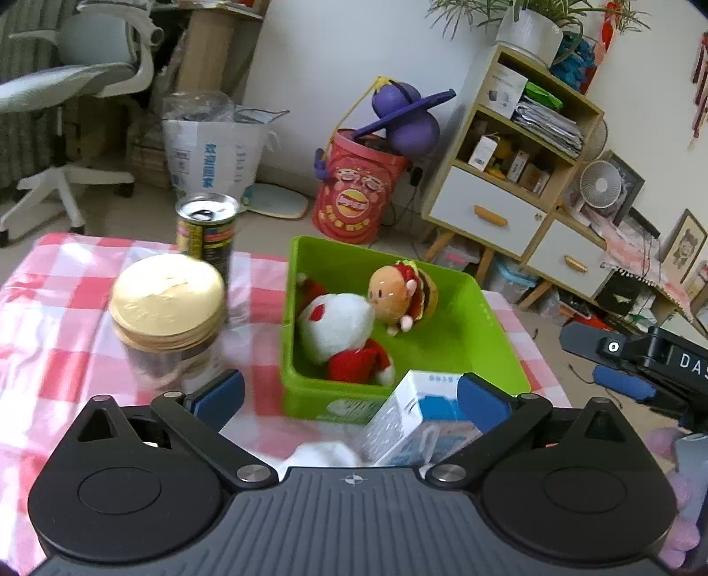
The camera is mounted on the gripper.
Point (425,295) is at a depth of 14.4 in.
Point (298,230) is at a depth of 43.8 in.
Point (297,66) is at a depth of 39.1 in.
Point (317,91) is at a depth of 41.3 in.
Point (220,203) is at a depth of 10.1 in.
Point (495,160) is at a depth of 38.5 in.
